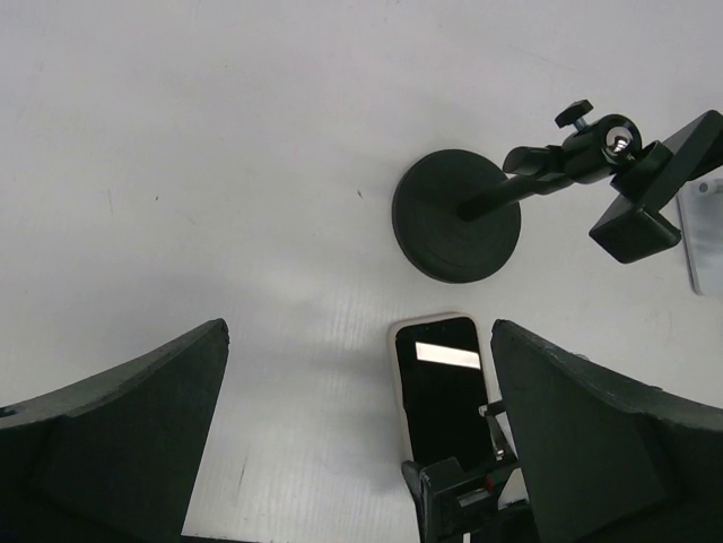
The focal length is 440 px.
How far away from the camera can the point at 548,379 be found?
0.342 feet

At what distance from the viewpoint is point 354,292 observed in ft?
1.143

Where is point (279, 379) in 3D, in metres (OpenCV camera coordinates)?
(-0.063, 0.075, 0.330)

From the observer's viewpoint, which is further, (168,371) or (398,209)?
(398,209)

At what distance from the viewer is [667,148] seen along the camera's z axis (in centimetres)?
20.3

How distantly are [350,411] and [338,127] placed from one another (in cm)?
22.4

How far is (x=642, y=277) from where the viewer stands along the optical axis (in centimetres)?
41.4

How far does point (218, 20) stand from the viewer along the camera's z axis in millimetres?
342

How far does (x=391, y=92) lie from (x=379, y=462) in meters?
0.299

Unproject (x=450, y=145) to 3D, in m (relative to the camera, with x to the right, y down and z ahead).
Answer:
(0.074, -0.114, 0.378)

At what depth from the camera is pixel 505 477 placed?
0.234m

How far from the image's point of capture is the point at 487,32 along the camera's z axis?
0.396 metres

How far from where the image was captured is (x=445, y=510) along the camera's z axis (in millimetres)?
231

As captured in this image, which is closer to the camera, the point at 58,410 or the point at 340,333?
the point at 58,410

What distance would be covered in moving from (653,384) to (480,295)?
0.633 ft

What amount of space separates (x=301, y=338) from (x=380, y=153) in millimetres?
162

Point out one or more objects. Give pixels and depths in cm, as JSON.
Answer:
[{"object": "phone", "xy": [438, 385], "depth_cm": 35.3}]

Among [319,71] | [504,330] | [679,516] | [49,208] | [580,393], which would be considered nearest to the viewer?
[679,516]
